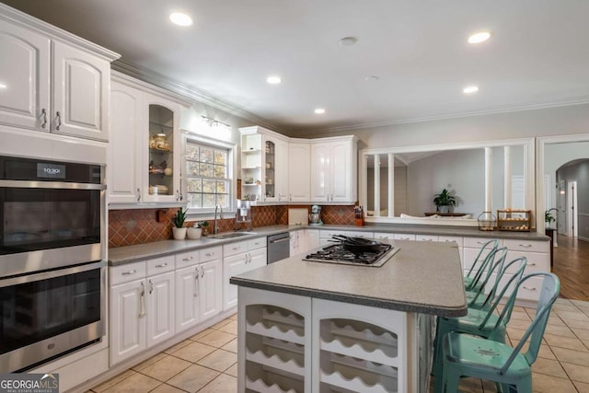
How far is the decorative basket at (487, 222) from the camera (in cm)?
459.0
